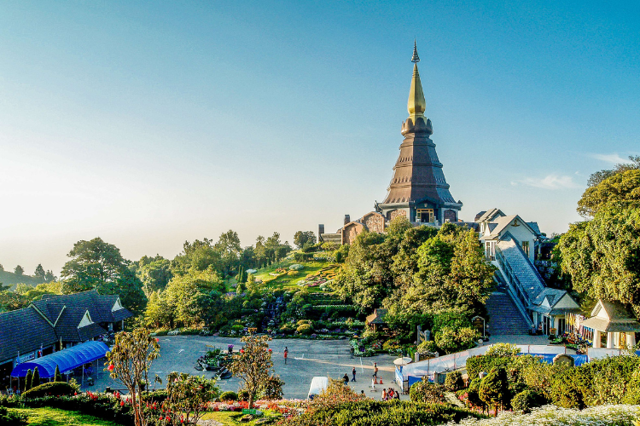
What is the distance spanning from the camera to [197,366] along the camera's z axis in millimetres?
24859

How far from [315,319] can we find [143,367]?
2574 cm

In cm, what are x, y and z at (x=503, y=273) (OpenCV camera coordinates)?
(1458, 486, 3444)

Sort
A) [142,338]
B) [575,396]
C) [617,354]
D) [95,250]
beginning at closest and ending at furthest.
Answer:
1. [142,338]
2. [575,396]
3. [617,354]
4. [95,250]

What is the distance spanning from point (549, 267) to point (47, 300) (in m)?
35.0

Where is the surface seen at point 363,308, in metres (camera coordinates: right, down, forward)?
(3.51, 7.82, 35.22)

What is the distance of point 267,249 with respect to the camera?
63219 millimetres

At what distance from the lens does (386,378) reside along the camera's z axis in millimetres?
22359

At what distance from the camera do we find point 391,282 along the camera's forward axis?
35688 millimetres

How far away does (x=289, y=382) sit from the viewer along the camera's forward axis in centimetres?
2225

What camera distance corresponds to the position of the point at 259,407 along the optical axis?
56.2 feet

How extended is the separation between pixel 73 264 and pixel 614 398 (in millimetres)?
40557

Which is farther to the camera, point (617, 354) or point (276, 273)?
point (276, 273)

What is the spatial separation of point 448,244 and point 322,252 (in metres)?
26.4

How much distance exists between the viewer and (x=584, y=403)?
46.7 feet

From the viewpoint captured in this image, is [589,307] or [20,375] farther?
[589,307]

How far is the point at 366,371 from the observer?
2361cm

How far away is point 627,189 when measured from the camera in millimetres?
31859

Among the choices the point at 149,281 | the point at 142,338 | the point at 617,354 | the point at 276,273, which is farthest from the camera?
the point at 149,281

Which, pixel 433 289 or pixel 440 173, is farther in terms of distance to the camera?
pixel 440 173

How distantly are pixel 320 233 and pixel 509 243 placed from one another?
31.1m

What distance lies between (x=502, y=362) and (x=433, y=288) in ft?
36.2

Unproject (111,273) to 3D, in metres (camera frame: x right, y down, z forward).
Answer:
(-19.50, 5.62, 40.41)
